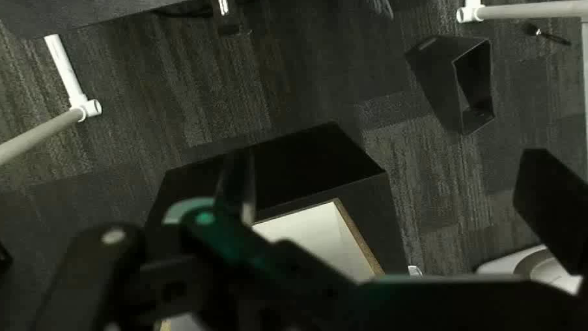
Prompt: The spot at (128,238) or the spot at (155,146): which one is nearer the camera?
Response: The spot at (128,238)

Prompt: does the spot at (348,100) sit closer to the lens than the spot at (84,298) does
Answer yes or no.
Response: No

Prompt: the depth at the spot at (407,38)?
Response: 1.23 m

